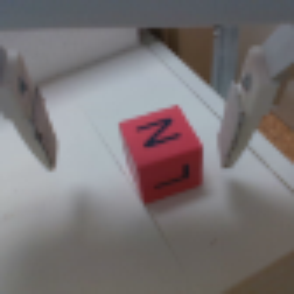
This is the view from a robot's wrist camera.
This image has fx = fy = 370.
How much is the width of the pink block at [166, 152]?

Somewhere near 0.036 meters.

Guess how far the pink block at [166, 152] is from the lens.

Depth: 0.178 meters.

